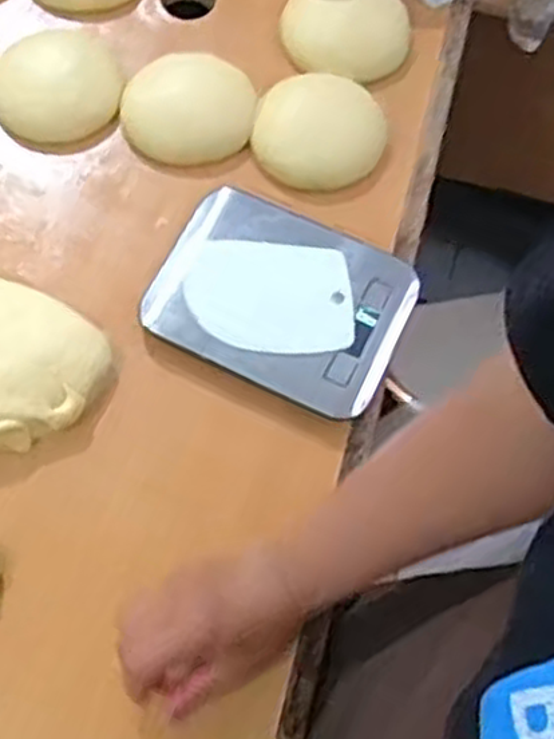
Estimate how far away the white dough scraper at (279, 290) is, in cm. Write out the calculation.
Edges: (181, 293), (354, 304)
True size ~ 12.3 cm
Size in the image = sqrt((354 - 181)**2 + (304 - 293)**2) = 173 px
Focal length ~ 900 px
Depth = focal length * true size / size in the image = 900 * 12.3 / 173 = 64.0 cm
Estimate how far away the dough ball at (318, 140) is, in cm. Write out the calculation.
Edges: (251, 133), (388, 133)
True size ~ 10.8 cm
Size in the image = 388 - 251 = 137 px
Depth = focal length * true size / size in the image = 900 * 10.8 / 137 = 70.9 cm
